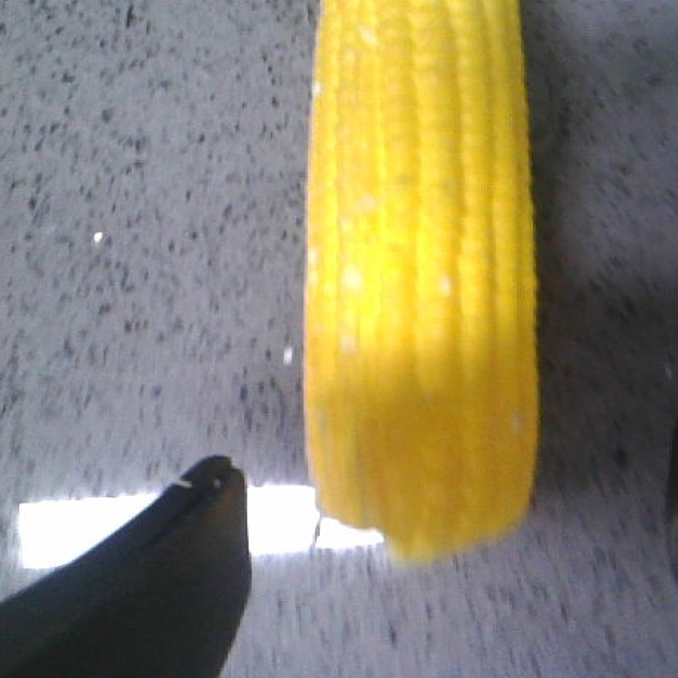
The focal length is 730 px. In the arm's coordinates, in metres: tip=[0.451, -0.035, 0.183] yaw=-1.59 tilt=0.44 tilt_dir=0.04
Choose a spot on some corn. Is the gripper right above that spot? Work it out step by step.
Corn: pixel (421, 378)
Spot straight below the gripper: (469, 478)
Gap right in the image: about -0.009 m
Gap up in the image: about 0.020 m
Image right, in the arm's axes = (cos(yaw), sin(yaw)) = (cos(-1.59), sin(-1.59)) = (-0.019, -1.000)
Image up, in the arm's axes = (-sin(yaw), cos(yaw)) = (1.000, -0.019)
Move = gap right * image right + gap up * image up = -0.009 * (-0.019, -1.000) + 0.020 * (1.000, -0.019) = (0.020, 0.009) m
Goal = tip + move = (0.451, -0.035) + (0.020, 0.009) = (0.471, -0.026) m
Length of the move = sqrt(0.020^2 + 0.009^2) = 0.022 m
Lined up (within 0.02 m)? 0.022 >= 0.02, so no
